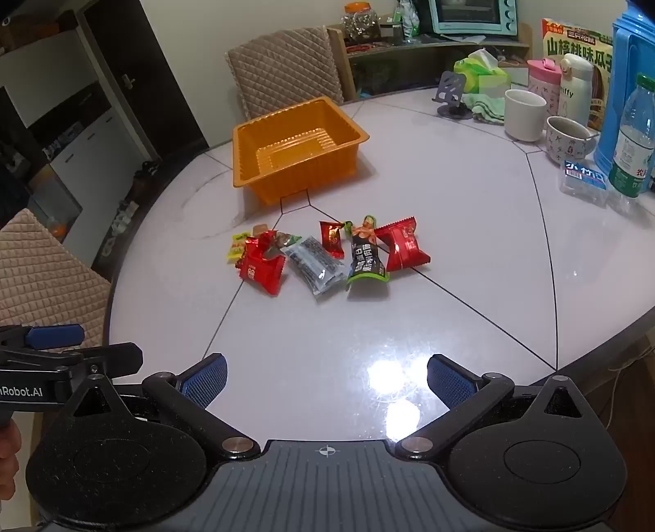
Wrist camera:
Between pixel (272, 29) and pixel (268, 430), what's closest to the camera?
pixel (268, 430)

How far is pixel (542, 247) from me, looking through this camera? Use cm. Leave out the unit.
31.5

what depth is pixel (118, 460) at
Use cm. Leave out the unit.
4.3

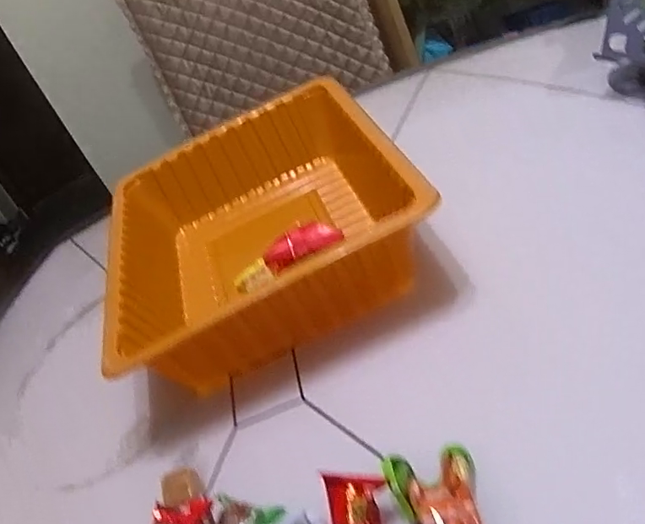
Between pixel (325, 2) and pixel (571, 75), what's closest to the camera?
pixel (571, 75)

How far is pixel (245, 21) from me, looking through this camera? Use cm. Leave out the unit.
116.1

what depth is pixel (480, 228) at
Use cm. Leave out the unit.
42.3

